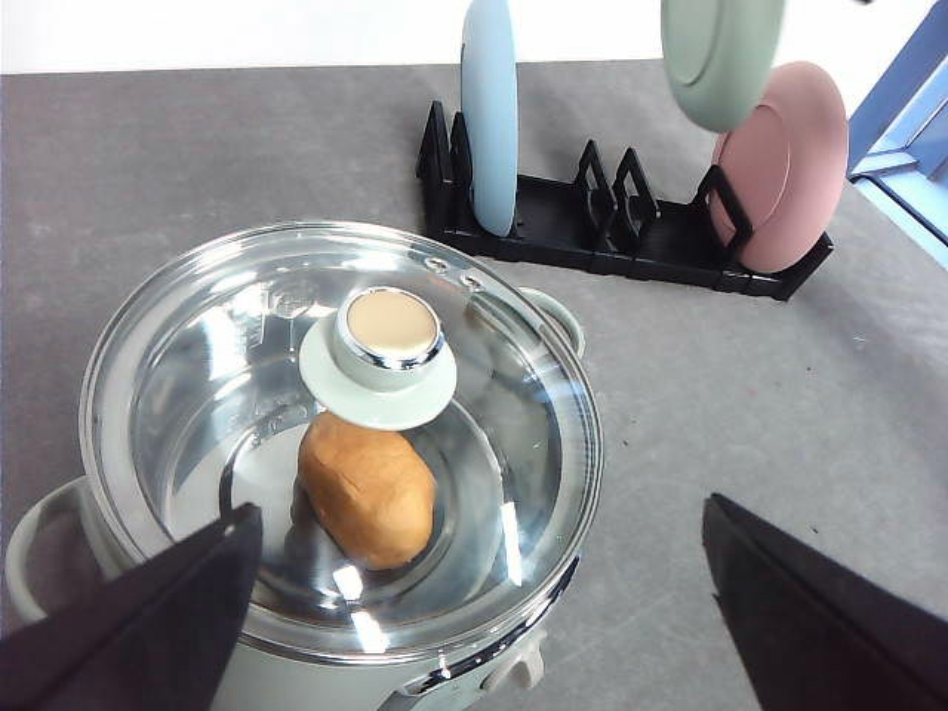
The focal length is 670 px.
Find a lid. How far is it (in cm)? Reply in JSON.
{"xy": [199, 408], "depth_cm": 37.1}
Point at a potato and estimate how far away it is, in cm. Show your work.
Pixel: (366, 480)
Opposite edges: (314, 420), (420, 550)
Size in the image = √((420 - 314)² + (550 - 420)²) = 168 px
Actual size ≈ 8.9 cm
Depth = focal length × actual size / size in the image = 670 × 8.9 / 168 = 35.5 cm
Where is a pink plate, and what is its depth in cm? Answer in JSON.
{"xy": [781, 159], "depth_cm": 62.1}
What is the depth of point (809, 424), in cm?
62.6
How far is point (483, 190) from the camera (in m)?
0.560
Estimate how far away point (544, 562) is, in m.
0.317
